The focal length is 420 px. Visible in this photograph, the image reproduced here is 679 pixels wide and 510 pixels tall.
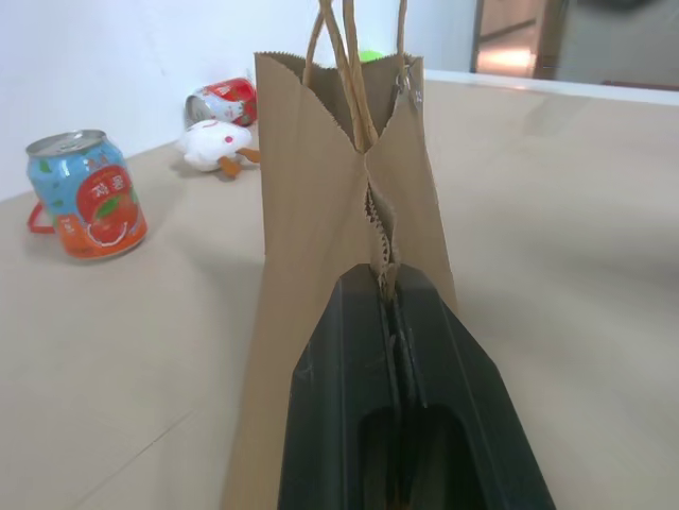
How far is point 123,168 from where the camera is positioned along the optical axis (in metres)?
0.33

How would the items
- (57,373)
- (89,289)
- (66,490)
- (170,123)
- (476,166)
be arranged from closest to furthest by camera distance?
(66,490) < (57,373) < (89,289) < (476,166) < (170,123)

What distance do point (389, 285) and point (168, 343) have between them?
20.5cm

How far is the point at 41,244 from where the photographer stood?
0.35 meters

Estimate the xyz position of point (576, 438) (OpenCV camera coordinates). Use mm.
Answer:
(102, 77, 181)

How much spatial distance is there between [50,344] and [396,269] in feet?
0.85

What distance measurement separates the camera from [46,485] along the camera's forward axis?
179mm

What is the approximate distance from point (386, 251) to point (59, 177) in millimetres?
297

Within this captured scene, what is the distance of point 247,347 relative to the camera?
0.781ft

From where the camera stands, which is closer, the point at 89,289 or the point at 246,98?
the point at 89,289

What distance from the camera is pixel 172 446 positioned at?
0.625ft

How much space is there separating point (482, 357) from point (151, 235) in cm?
34.6

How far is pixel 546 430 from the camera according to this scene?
0.605 ft

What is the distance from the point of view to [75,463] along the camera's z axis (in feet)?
0.61

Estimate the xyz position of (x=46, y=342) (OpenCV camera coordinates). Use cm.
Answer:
(-17.9, 5.1, 25.3)

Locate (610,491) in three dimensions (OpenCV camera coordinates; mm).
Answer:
(104, 89, 161)

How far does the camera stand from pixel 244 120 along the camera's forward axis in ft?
1.88

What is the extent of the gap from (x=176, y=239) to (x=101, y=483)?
0.21 meters

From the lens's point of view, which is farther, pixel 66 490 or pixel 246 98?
pixel 246 98

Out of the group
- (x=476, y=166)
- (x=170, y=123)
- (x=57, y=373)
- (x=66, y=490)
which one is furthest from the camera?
(x=170, y=123)

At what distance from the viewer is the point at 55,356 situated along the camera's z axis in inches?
9.55
